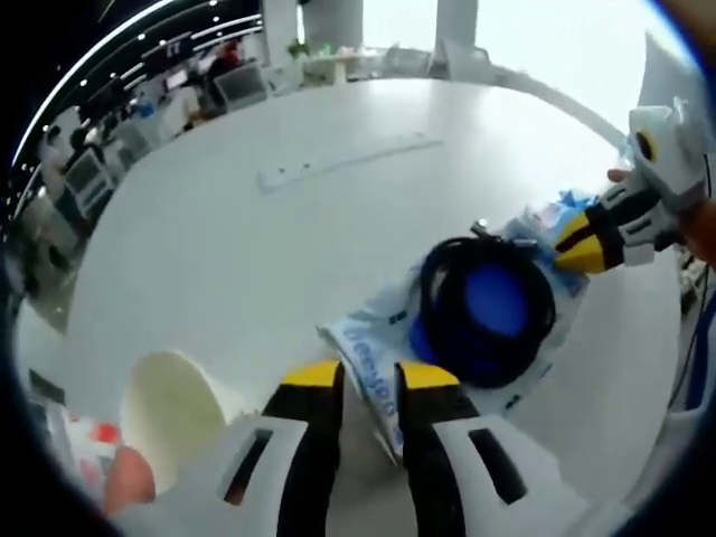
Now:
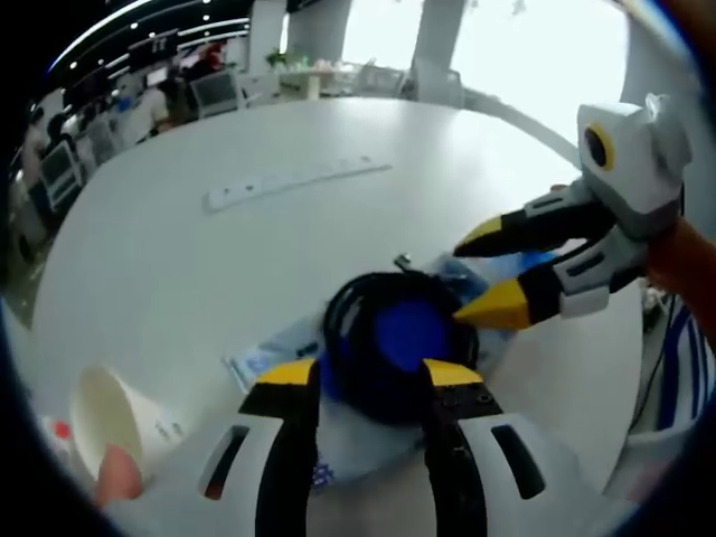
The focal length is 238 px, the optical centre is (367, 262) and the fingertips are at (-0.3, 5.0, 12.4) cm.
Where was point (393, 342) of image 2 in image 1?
[482, 307]
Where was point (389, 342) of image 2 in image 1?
[480, 307]
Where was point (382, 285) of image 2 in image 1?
[467, 251]
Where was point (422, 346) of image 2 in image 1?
[506, 311]
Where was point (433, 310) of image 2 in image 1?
[510, 277]
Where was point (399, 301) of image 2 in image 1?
[483, 266]
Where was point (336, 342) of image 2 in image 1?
[428, 308]
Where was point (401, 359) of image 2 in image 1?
[490, 323]
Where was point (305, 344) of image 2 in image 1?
[396, 311]
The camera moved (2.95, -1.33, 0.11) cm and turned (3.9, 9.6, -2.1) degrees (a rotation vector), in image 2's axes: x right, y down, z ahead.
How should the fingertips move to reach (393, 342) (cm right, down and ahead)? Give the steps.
Same point in image 1: (482, 307)
Lens distortion: too large to triangulate
Depth ≈ 16.1 cm
Right of the camera ≈ 1.8 cm
Down from the camera ≈ 5.7 cm
From the fingertips = (right, down, depth) - fingertips = (1.8, 5.7, 16.1) - (-0.3, 5.0, 12.4) = (2.1, 0.7, 3.7) cm
Between the fingers? no
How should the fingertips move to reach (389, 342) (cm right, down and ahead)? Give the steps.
Same point in image 1: (480, 307)
Lens distortion: too large to triangulate
Depth ≈ 16.1 cm
Right of the camera ≈ 1.6 cm
Down from the camera ≈ 5.7 cm
From the fingertips = (right, down, depth) - fingertips = (1.6, 5.7, 16.1) - (-0.3, 5.0, 12.4) = (1.9, 0.7, 3.7) cm
Between the fingers? no
